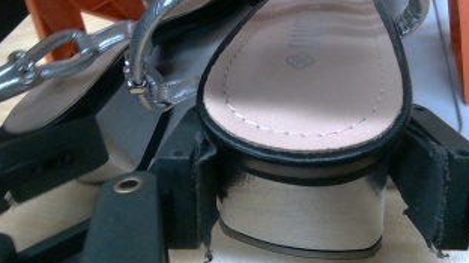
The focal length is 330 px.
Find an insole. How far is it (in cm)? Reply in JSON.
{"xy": [302, 95], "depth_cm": 8.1}
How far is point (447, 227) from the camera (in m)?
0.071
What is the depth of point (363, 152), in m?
0.068
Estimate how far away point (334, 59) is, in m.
0.090
